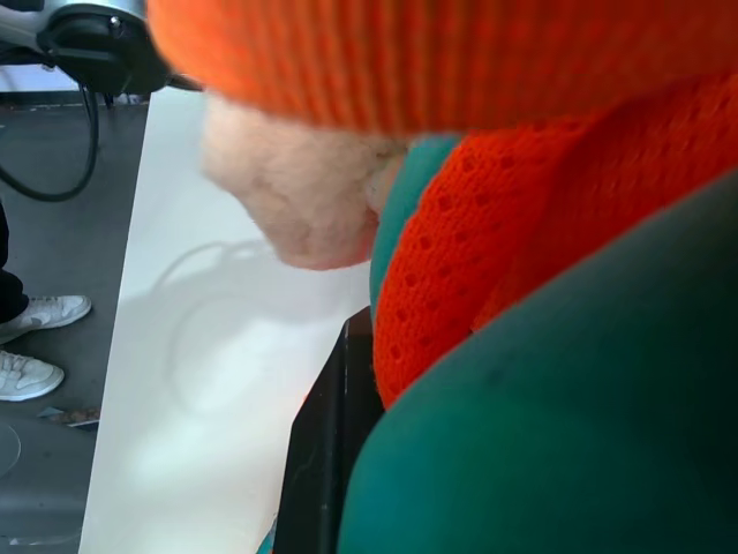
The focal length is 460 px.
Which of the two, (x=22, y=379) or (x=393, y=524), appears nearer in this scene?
(x=393, y=524)

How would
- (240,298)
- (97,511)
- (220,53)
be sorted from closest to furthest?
(220,53)
(97,511)
(240,298)

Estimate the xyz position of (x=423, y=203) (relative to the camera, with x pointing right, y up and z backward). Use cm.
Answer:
(0.8, 1.0, -6.3)

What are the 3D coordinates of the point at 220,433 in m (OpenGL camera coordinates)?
(-0.082, -0.091, -0.263)

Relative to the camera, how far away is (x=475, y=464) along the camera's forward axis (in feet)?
0.200

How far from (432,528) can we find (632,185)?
0.177 feet

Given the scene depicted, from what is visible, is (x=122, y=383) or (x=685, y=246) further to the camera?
(x=122, y=383)

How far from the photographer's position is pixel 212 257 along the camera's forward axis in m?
0.377

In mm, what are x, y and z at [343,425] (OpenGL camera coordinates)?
(-3, -22, -69)

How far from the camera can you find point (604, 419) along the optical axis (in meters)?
0.058

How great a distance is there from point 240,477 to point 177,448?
41 millimetres

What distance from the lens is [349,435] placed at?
68mm

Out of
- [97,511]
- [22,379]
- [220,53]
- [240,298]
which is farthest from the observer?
[22,379]

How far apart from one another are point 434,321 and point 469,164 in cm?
2.3

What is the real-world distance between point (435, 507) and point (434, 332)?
0.024 m

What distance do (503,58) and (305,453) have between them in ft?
0.200

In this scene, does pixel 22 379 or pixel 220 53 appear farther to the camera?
pixel 22 379

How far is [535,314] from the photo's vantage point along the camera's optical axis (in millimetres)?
65

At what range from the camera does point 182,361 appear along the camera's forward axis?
298 millimetres

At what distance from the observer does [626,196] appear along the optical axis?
63 millimetres

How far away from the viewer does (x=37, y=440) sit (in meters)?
0.383

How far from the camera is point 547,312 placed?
0.064m
